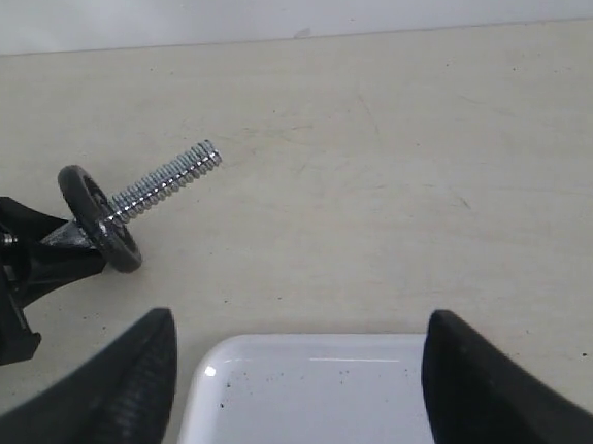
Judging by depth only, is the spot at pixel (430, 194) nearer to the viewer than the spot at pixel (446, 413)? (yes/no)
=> No
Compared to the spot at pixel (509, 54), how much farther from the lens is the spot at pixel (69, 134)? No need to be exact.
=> 93 millimeters
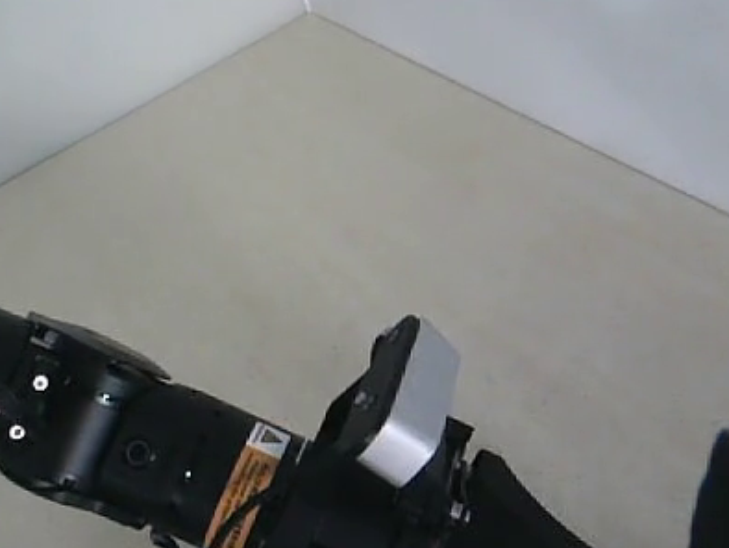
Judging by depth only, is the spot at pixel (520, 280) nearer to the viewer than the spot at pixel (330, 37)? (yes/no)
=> Yes
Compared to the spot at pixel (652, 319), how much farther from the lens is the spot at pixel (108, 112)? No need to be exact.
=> 364 millimeters
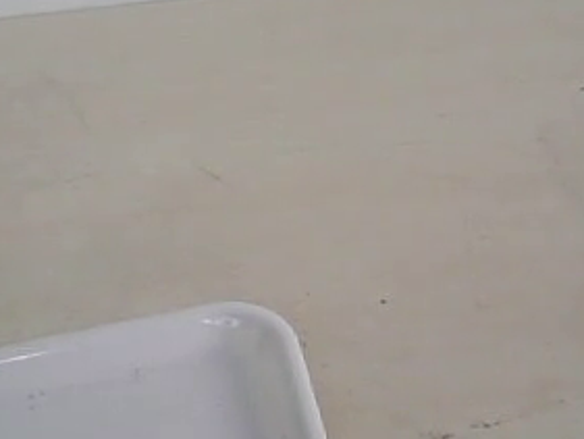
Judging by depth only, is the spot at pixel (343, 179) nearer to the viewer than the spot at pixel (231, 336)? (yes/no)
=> No
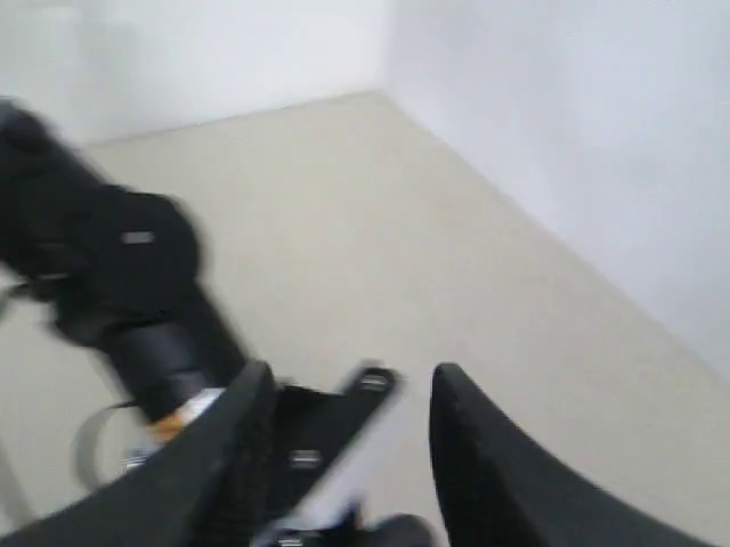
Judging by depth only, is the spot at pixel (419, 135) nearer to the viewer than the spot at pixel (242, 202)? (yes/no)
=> No
